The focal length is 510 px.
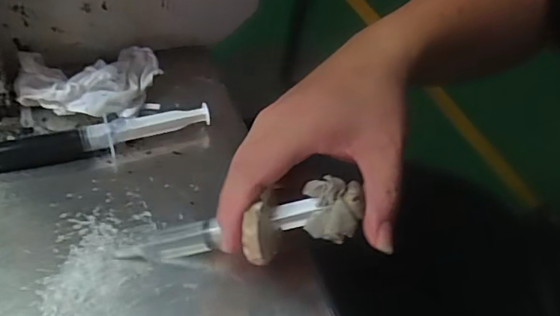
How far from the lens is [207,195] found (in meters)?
0.351

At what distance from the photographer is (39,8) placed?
355 mm

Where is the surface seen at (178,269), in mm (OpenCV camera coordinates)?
(-61, 67, 309)

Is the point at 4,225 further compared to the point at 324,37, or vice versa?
the point at 324,37

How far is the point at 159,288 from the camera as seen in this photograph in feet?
0.988

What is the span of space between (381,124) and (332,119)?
28 mm

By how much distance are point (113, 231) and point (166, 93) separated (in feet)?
0.408

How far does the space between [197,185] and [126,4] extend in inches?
5.74

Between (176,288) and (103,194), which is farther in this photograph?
(103,194)

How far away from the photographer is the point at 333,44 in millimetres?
1683

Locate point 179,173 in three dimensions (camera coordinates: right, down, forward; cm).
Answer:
(-6.9, 1.1, 35.6)

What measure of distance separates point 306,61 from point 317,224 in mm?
1430

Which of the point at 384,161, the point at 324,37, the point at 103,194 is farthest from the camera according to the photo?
the point at 324,37

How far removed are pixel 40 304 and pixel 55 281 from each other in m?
0.014

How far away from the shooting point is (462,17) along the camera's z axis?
33.7 cm

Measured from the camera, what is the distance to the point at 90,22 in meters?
0.378

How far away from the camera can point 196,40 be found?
42.7 centimetres

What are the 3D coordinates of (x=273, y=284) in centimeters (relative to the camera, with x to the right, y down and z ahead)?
(-0.4, 7.6, 30.9)

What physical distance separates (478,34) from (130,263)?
10.70 inches

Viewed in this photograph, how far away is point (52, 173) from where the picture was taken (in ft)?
1.121

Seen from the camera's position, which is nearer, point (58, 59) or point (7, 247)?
point (7, 247)

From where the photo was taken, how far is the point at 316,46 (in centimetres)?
165.5

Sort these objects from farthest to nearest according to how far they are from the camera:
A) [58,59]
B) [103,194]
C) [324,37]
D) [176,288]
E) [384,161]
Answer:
[324,37] → [58,59] → [103,194] → [176,288] → [384,161]
